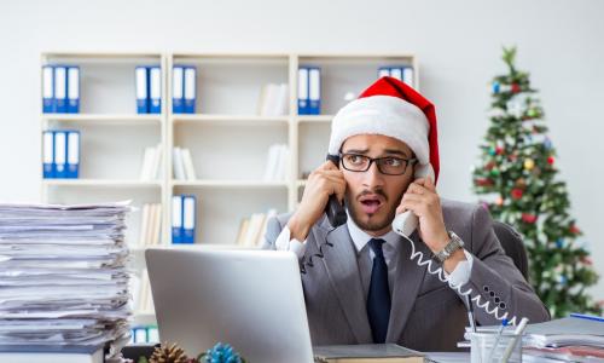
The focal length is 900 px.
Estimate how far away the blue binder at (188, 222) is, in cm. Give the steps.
Opposite edges: (189, 195), (189, 243)
Actual size ≈ 28.3 cm
Size in the image = 243 - 195 = 48 px
Depth = focal length × actual size / size in the image = 900 × 28.3 / 48 = 530.6 cm
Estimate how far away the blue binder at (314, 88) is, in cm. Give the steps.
Opposite edges: (314, 67), (314, 114)
Actual size ≈ 27.8 cm
Size in the image = 114 - 67 = 47 px
Depth = focal length × actual size / size in the image = 900 × 27.8 / 47 = 532.3 cm
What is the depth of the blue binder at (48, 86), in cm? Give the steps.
Opposite edges: (47, 65), (48, 113)
Actual size ≈ 28.0 cm
Size in the image = √((48 - 47)² + (113 - 65)²) = 48 px
Depth = focal length × actual size / size in the image = 900 × 28.0 / 48 = 525.0 cm
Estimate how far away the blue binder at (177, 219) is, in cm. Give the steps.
Opposite edges: (176, 195), (176, 243)
Actual size ≈ 28.3 cm
Size in the image = 243 - 195 = 48 px
Depth = focal length × actual size / size in the image = 900 × 28.3 / 48 = 530.6 cm
